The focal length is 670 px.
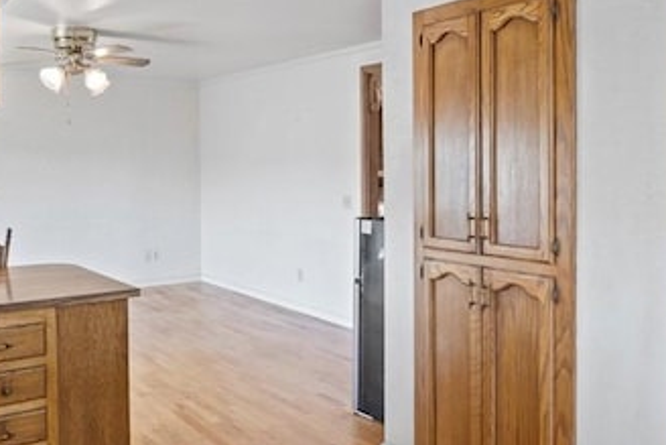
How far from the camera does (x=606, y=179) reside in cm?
241

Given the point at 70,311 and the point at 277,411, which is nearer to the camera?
the point at 70,311

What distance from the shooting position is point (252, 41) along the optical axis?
17.1 ft

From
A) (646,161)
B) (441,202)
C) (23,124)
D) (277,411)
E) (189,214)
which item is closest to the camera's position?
(646,161)

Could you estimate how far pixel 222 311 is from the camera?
6.35 metres

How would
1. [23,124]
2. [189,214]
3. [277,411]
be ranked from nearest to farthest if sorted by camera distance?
[277,411] < [23,124] < [189,214]

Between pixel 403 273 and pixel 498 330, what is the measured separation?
21.2 inches

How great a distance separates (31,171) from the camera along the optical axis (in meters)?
6.59

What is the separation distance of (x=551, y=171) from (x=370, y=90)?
325 centimetres

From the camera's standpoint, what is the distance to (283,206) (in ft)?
21.7

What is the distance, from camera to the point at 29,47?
515cm

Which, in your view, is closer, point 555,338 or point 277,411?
point 555,338

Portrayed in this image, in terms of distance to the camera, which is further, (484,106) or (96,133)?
(96,133)

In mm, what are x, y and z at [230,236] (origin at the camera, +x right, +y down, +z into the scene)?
(-1164, 151, 7419)

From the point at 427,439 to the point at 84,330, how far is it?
1.55 m

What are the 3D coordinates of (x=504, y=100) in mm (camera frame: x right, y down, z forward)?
(641, -473, 2645)

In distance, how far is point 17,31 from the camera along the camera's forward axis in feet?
14.8

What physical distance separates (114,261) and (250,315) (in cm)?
198

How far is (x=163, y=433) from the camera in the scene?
3.48 m

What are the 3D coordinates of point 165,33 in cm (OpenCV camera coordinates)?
(-126, -142, 480)

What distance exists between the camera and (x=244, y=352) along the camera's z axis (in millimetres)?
5037

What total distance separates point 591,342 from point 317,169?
3.92 m

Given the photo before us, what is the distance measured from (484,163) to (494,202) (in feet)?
0.51
